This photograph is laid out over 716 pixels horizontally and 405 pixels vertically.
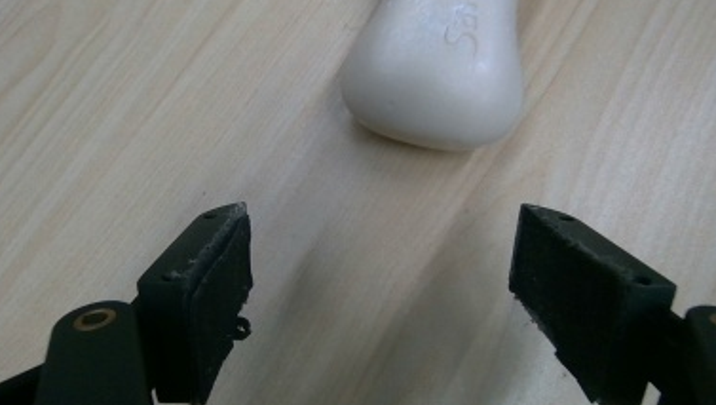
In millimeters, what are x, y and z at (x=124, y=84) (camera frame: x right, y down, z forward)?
(-84, -42, 144)

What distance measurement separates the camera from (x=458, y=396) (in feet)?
0.39

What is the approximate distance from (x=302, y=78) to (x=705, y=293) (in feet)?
0.46

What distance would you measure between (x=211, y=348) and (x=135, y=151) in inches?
3.63

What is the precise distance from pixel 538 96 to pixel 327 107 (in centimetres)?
7.0

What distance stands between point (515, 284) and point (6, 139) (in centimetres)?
17.5

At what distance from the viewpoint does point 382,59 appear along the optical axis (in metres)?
0.11

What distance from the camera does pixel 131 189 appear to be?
135mm

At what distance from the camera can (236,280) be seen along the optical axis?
8.8cm

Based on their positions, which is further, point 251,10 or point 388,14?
point 251,10

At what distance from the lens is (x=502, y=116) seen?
11.2 centimetres

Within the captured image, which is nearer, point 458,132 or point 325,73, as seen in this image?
point 458,132

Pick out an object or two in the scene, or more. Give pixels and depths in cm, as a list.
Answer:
- white soap bar (437, 57): 10.7 cm

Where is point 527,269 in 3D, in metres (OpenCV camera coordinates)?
(0.038, 0.015, 0.093)

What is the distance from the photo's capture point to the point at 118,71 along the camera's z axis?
14.5cm

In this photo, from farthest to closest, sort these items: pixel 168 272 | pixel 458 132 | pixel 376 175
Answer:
pixel 376 175
pixel 458 132
pixel 168 272

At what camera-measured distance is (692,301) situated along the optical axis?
0.12 m

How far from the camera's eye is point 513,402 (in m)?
0.12
